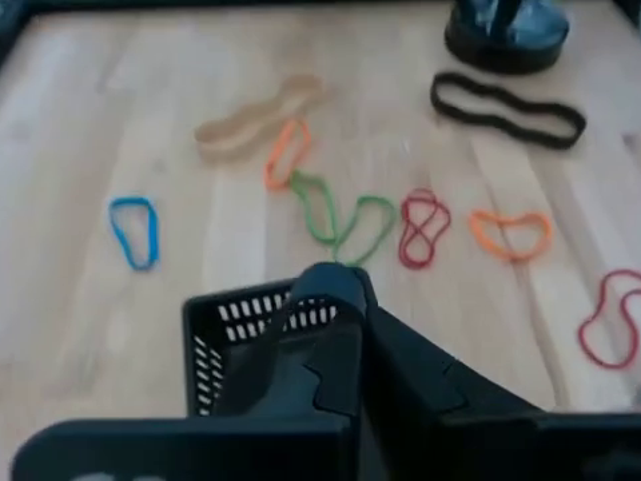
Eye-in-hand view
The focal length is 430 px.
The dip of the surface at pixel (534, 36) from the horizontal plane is 2 degrees.
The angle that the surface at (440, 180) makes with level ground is 0 degrees.
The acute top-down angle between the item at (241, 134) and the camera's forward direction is 47 degrees.
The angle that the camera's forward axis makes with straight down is 34 degrees.
